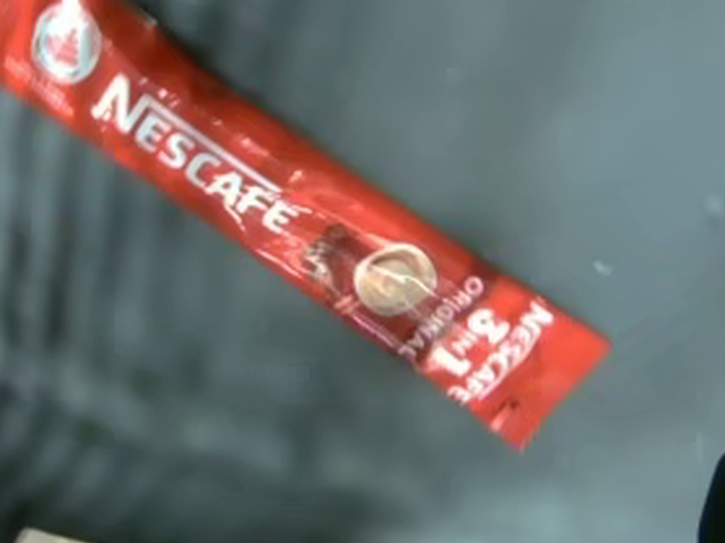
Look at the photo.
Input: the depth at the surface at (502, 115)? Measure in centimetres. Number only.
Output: 17.6
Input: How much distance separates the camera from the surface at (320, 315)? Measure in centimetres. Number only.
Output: 19.8
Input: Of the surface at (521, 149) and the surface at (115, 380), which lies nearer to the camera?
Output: surface at (521, 149)
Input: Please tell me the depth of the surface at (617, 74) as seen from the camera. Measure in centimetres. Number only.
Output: 17.2
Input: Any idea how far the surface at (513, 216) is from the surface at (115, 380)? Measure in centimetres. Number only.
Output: 10.4
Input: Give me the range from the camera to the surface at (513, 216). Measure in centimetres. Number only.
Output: 18.6
